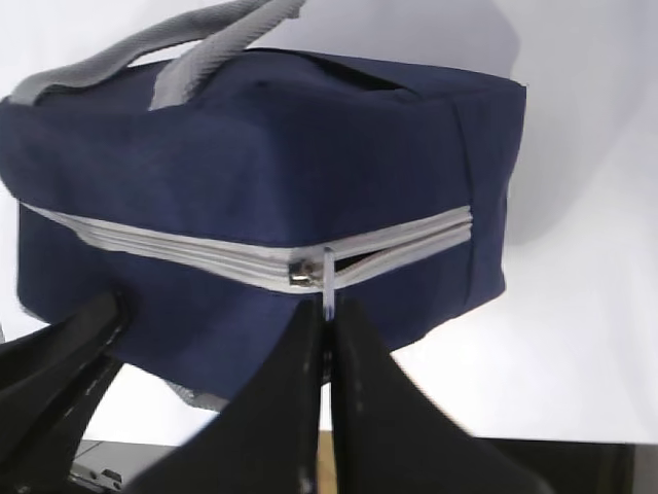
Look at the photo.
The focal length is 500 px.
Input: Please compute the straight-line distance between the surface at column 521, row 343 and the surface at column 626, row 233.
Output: around 10.2 centimetres
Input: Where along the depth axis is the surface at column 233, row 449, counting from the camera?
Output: around 6.4 centimetres
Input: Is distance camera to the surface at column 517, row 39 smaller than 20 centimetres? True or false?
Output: false
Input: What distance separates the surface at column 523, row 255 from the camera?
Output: around 35.0 centimetres
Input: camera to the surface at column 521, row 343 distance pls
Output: around 36.1 centimetres
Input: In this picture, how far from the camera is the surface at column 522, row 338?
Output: around 36.0 centimetres
